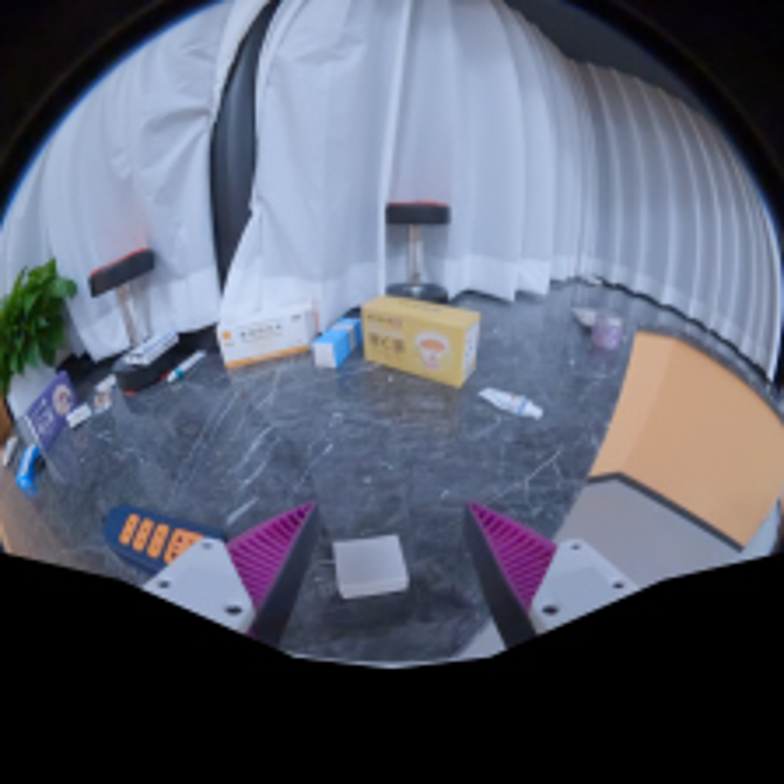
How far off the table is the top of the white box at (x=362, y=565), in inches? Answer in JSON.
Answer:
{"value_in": 1.1}
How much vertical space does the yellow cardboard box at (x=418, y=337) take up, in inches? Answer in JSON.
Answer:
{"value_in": 3.9}
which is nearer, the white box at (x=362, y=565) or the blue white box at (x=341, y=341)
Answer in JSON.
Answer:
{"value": "white box"}
